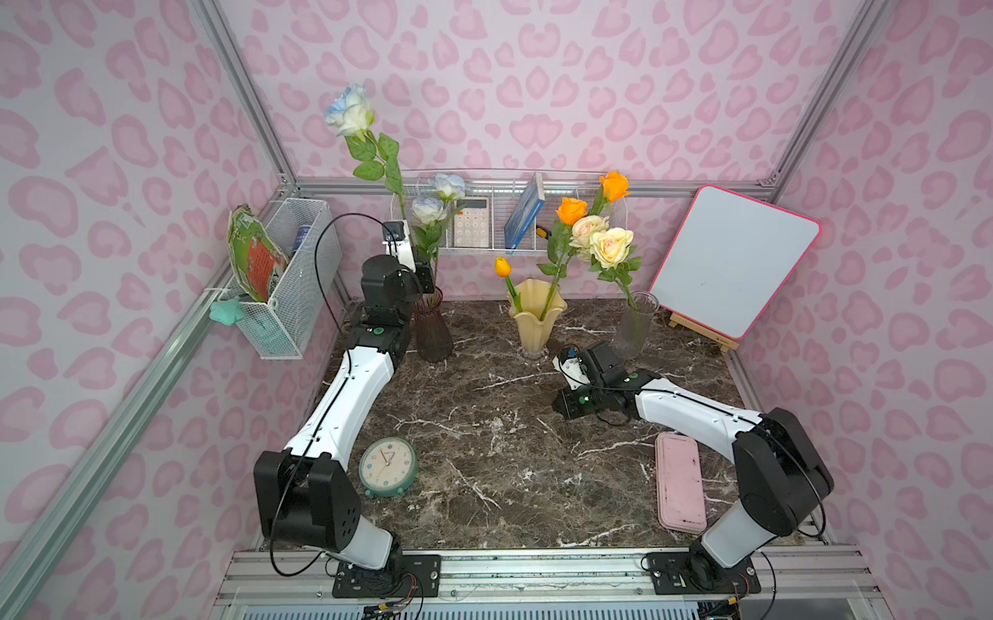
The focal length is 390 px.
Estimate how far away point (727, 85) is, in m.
0.82
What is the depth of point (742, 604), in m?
0.71
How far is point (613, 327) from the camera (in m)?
1.15
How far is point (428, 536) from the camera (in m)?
0.80
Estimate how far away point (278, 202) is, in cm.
89.0
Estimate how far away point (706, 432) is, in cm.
52.9
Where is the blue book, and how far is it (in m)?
(522, 218), 0.913 m
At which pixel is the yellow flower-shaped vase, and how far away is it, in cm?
(533, 329), 94.0 cm
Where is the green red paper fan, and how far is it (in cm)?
(257, 260), 76.9 cm
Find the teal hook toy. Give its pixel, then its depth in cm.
(228, 312), 63.7 cm
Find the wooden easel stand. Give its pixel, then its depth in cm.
(725, 344), 108.0 cm
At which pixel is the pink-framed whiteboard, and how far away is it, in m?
(724, 265), 0.926 m
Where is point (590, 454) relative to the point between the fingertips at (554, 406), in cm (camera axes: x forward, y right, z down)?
1.5, 8.7, 11.6
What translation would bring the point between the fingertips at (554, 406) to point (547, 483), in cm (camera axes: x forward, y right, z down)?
-2.8, -1.9, 16.7
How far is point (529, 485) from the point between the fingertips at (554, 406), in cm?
18.4
